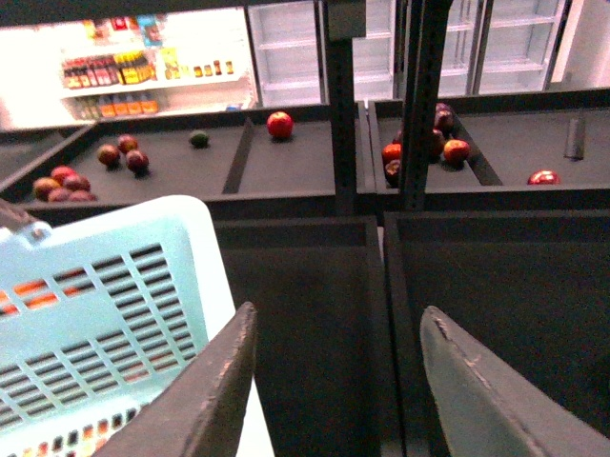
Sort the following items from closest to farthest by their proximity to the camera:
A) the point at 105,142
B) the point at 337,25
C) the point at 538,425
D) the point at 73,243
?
the point at 538,425, the point at 73,243, the point at 337,25, the point at 105,142

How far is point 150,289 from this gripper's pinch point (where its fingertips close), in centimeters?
26.9

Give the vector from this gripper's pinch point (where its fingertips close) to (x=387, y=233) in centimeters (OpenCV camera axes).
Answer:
(17.1, -2.1, 73.0)

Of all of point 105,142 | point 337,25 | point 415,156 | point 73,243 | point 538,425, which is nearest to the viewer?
point 538,425

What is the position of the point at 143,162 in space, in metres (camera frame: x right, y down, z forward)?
(-0.538, -0.236, 1.256)

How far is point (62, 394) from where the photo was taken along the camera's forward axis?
361 mm

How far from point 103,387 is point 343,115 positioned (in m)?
0.608

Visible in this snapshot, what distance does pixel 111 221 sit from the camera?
11.57 inches

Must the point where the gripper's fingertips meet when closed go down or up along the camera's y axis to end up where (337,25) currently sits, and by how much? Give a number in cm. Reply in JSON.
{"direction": "up", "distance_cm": 36.7}

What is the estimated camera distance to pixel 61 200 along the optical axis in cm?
106.5

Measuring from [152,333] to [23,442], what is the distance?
16.6cm

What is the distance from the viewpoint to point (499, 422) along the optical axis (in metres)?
0.065

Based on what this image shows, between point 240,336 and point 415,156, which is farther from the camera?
point 415,156

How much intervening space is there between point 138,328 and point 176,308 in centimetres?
4.1

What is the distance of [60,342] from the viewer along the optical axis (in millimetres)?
329

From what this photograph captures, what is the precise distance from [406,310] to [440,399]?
58.8 centimetres

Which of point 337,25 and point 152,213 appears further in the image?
point 337,25

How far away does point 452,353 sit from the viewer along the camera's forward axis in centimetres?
8.0

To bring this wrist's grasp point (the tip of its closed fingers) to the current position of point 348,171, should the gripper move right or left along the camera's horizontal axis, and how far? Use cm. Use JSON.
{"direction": "right", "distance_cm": 8.5}

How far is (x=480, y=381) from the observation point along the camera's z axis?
2.79 inches

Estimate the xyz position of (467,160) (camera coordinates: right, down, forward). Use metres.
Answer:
(0.496, -0.223, 1.156)

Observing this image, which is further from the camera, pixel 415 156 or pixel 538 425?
pixel 415 156

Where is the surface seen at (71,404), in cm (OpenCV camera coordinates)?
(-23.0, 16.8, 36.9)

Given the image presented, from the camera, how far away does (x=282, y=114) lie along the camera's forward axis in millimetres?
1421

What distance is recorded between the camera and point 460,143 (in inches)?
44.74

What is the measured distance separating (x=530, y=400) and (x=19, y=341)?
38.1 centimetres

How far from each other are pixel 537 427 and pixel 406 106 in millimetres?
769
